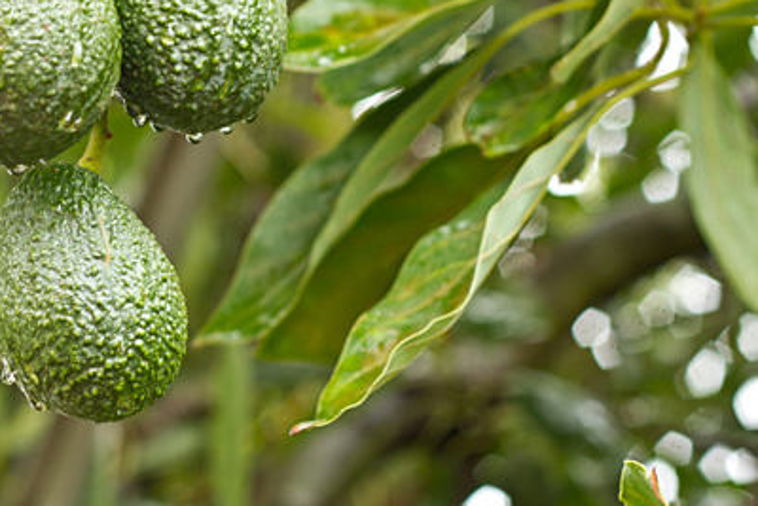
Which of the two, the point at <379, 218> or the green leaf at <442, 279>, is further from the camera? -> The point at <379, 218>.
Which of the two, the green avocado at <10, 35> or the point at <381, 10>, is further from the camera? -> The point at <381, 10>.
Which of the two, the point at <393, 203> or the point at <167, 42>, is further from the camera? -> The point at <393, 203>.
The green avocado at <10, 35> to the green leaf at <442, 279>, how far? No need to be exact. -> 22 centimetres.
